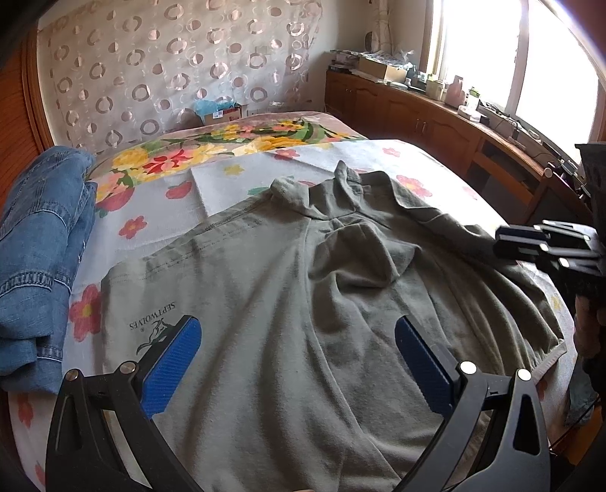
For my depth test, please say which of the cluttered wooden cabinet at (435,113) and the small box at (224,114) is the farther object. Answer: the small box
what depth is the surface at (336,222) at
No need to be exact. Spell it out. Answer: twenty centimetres
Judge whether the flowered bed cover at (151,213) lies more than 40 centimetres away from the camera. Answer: no
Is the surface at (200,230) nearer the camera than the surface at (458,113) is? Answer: yes
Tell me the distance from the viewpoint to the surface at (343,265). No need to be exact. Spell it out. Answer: sixteen centimetres
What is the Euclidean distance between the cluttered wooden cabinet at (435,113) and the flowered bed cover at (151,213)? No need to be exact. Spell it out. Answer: one hundred forty-two centimetres
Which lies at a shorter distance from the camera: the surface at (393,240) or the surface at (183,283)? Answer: the surface at (183,283)
